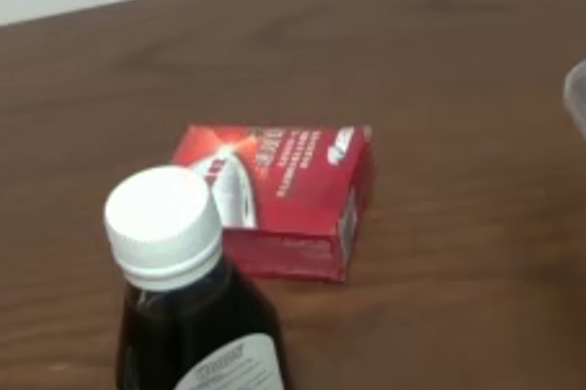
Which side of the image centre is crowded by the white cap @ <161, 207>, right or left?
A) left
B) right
A
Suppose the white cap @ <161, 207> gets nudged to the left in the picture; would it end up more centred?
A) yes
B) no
B
